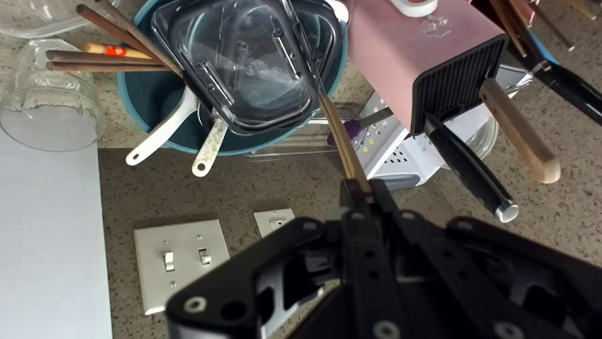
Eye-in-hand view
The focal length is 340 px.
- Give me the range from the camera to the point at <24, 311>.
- About 33.5cm
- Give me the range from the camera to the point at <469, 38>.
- About 31.2cm
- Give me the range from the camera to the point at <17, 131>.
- About 35.7cm
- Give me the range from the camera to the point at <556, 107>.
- About 61.8cm
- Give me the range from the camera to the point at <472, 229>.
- About 11.9cm
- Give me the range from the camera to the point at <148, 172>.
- About 52.7cm
